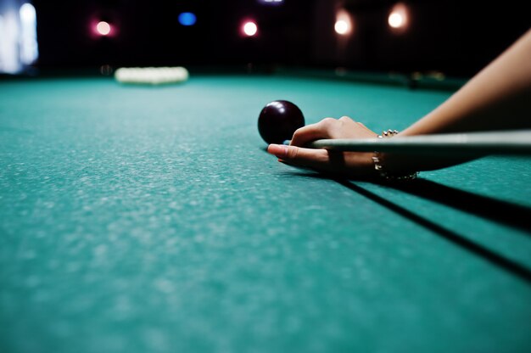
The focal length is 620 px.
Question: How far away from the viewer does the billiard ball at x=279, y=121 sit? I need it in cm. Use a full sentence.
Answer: From the lens, the billiard ball at x=279, y=121 is about 93.3 cm away.

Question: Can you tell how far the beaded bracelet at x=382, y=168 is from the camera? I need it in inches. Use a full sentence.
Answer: Along the camera's viewing axis, the beaded bracelet at x=382, y=168 is 29.1 in out.

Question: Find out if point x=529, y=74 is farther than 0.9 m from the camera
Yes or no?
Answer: No.

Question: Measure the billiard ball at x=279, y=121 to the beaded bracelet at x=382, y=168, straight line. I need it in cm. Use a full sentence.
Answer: The distance of the billiard ball at x=279, y=121 from the beaded bracelet at x=382, y=168 is about 23.9 cm.

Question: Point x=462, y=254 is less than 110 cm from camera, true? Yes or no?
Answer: Yes.

